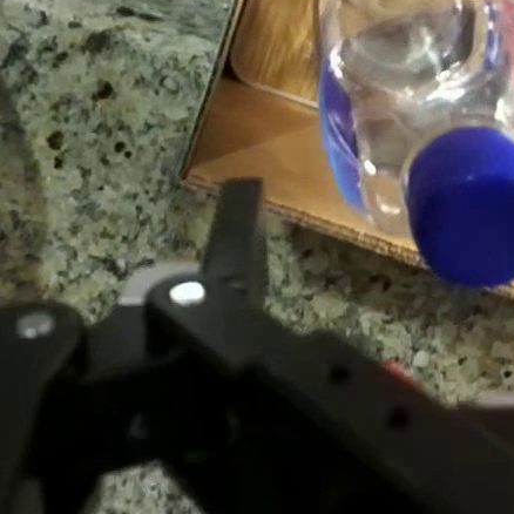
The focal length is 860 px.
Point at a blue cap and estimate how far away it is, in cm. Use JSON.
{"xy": [481, 207], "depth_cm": 17.8}
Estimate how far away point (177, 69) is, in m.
0.402
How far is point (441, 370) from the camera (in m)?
0.471
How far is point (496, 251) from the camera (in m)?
0.182
